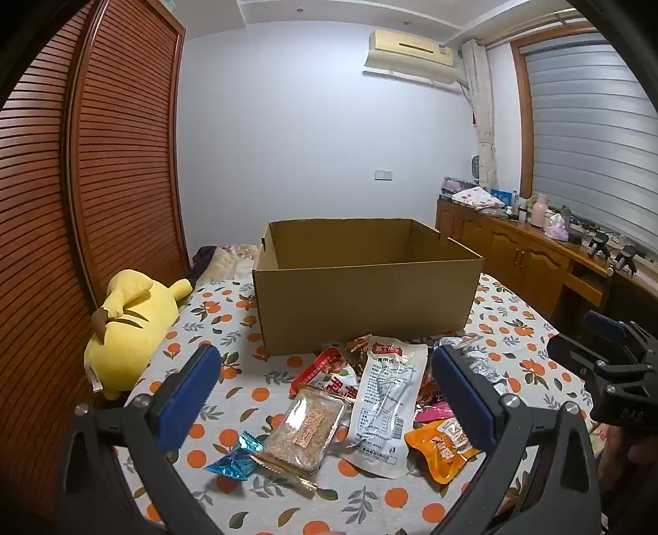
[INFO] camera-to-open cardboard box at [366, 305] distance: 30.0 centimetres
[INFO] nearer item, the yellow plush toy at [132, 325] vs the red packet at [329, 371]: The red packet
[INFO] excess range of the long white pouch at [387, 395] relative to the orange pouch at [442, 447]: 5.7 centimetres
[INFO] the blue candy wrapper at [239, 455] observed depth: 16.7 centimetres
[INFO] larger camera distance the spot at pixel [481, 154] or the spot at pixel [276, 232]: The spot at pixel [481, 154]
